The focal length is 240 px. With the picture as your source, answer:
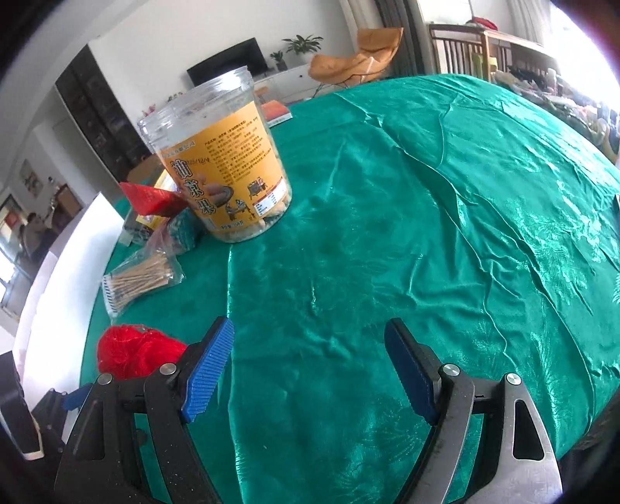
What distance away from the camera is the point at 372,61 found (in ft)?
4.30

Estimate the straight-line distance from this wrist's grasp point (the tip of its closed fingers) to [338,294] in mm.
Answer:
49

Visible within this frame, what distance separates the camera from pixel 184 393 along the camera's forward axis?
2.36 inches

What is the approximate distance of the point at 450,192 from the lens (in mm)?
188

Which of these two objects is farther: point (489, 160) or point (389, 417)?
point (489, 160)

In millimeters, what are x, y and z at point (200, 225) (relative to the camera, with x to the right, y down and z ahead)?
(-125, -37, 263)

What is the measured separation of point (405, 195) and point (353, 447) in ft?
0.69

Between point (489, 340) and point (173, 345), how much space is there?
21.6 centimetres

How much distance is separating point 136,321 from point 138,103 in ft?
11.15

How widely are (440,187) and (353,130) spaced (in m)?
0.19

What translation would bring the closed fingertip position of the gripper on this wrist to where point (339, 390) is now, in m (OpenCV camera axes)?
(0.019, 0.045, 0.001)

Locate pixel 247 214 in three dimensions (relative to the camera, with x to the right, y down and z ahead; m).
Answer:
(-0.055, -0.040, 0.219)

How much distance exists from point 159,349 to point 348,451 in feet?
0.46

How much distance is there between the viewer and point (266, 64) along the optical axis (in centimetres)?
209.5

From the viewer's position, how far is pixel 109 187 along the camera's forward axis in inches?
107.89

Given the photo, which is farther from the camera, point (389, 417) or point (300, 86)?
point (300, 86)

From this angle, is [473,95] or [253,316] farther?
[473,95]

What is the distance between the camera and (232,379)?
0.15 m

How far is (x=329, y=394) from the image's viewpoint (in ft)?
0.43

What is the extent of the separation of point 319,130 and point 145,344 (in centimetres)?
38.2

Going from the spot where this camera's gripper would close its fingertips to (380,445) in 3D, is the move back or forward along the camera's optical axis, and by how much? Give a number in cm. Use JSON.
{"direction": "back", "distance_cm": 2.9}

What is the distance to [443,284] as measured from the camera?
0.485ft

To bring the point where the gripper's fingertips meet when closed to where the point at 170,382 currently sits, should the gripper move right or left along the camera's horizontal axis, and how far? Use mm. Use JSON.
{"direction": "left", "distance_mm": 47}

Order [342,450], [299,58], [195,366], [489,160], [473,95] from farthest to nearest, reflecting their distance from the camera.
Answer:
[299,58], [473,95], [489,160], [342,450], [195,366]

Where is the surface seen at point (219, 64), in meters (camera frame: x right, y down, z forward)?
(-1.003, -2.239, 1.968)

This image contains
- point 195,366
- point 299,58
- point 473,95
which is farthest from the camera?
point 299,58

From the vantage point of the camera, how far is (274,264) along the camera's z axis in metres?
0.21
